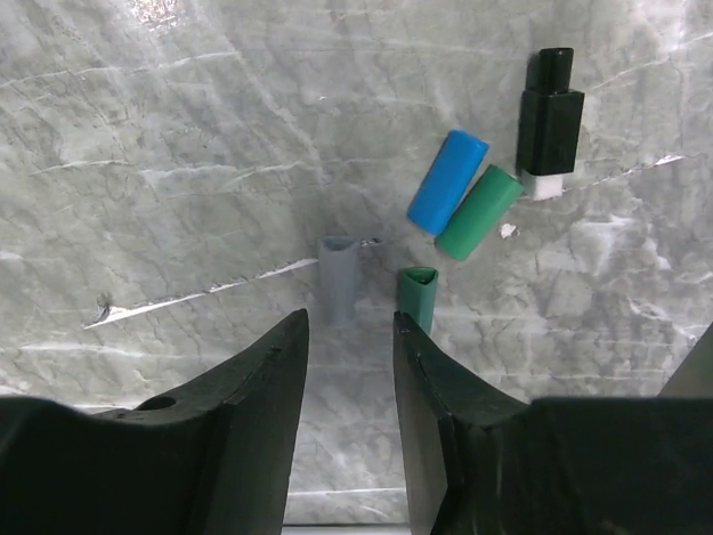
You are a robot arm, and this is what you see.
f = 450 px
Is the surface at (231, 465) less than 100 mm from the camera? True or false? true
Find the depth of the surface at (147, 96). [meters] Roughly 0.121 m.
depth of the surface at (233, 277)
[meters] Depth: 0.151 m.
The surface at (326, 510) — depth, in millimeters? Approximately 219 mm.
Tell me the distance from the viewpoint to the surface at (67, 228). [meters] It's 0.138 m away.
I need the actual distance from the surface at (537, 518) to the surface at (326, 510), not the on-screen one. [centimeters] Looks like 21.1 cm.
